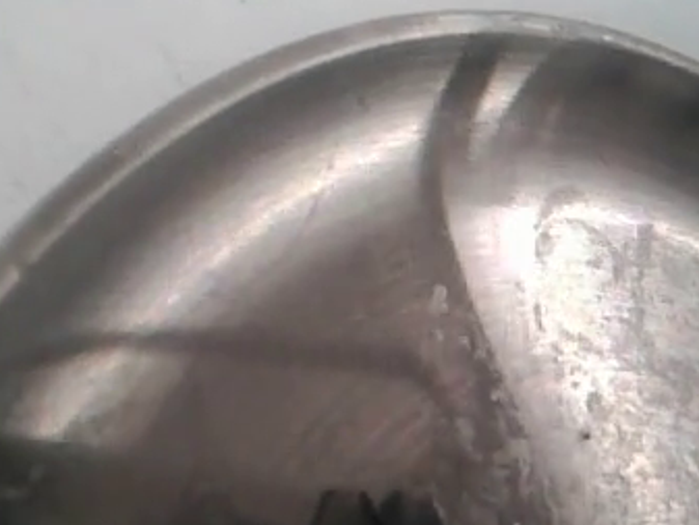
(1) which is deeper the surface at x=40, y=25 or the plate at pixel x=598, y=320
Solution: the plate at pixel x=598, y=320
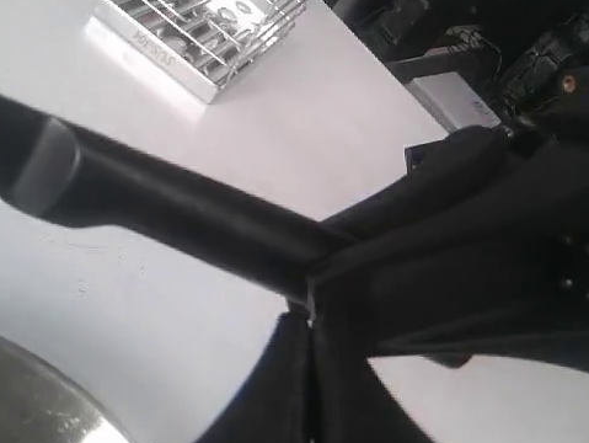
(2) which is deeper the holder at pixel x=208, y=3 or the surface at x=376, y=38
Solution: the surface at x=376, y=38
